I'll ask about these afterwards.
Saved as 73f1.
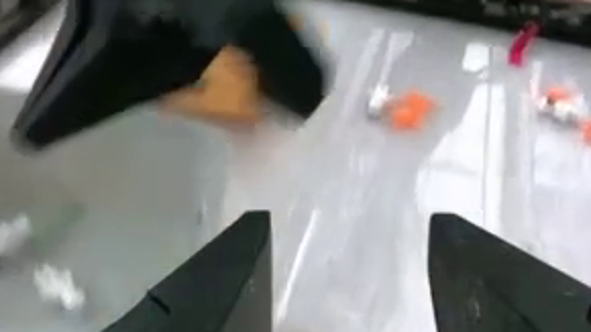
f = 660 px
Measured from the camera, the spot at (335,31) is 61.2 centimeters away.
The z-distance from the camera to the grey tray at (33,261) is 37.7 centimeters.
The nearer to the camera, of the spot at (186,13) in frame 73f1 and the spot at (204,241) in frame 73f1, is the spot at (186,13) in frame 73f1.
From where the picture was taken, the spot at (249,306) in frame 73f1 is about 7.9 centimeters away.
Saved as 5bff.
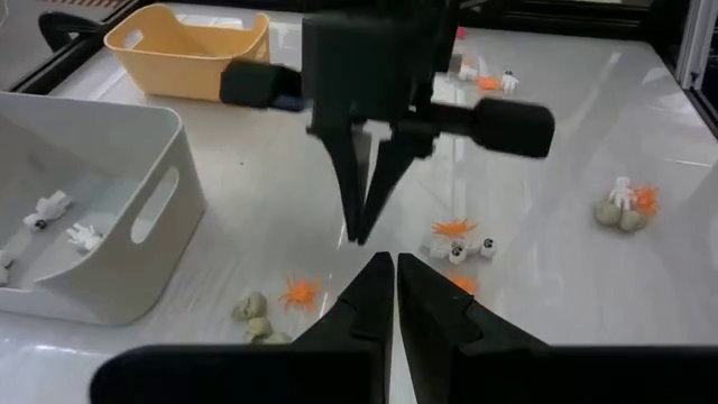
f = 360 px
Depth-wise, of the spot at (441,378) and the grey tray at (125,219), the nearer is the spot at (441,378).
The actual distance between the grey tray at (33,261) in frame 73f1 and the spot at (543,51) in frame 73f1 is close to 48.0 centimeters.
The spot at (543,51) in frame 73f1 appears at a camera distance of 61.7 centimeters.
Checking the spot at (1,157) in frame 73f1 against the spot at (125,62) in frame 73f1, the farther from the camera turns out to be the spot at (1,157) in frame 73f1.
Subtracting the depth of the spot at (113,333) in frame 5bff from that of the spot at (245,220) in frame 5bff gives 5.9 centimeters.
